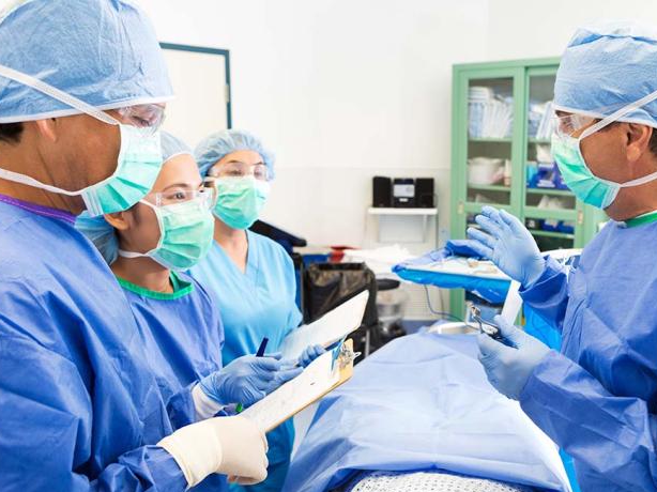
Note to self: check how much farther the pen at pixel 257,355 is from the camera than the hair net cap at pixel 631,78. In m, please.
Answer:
The depth of the pen at pixel 257,355 minus the depth of the hair net cap at pixel 631,78 comes out to 0.29 meters.
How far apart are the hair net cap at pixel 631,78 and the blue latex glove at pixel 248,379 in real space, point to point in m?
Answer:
A straight line from the hair net cap at pixel 631,78 to the blue latex glove at pixel 248,379 would be 0.79 meters long.
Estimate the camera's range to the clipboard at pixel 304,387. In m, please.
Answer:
The clipboard at pixel 304,387 appears at a camera distance of 1.42 meters.
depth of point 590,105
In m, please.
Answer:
The z-distance from the camera to point 590,105 is 1.38 meters.
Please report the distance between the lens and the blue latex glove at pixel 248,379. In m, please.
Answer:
Judging by eye, the blue latex glove at pixel 248,379 is 1.51 meters from the camera.
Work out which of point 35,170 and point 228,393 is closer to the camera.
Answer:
Checking point 35,170 against point 228,393, the one with less depth is point 35,170.
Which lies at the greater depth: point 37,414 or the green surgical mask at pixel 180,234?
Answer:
Of point 37,414 and the green surgical mask at pixel 180,234, the one sitting further away is the green surgical mask at pixel 180,234.
